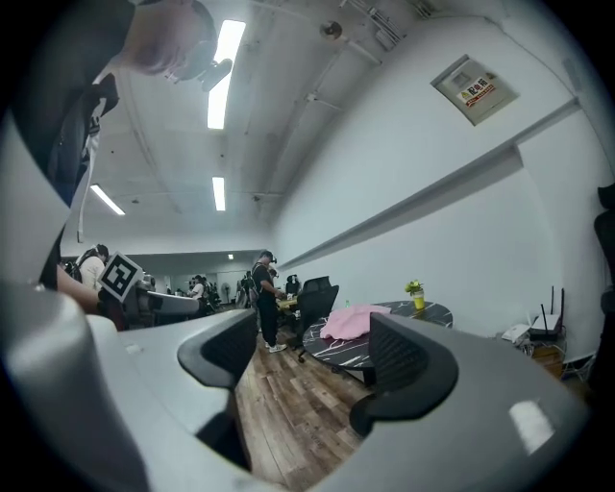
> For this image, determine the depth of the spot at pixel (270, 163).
around 8.5 feet
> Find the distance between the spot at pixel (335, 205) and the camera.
around 5.8 feet
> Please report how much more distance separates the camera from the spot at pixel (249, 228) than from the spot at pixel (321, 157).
around 7.8 feet
